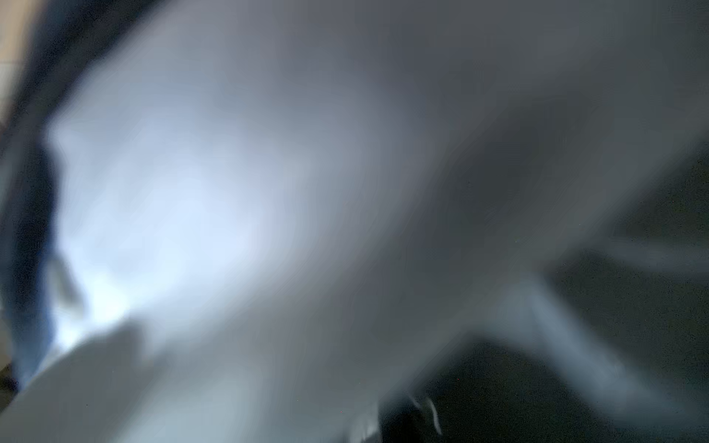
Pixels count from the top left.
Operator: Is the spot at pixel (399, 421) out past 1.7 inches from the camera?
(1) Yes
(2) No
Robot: 1
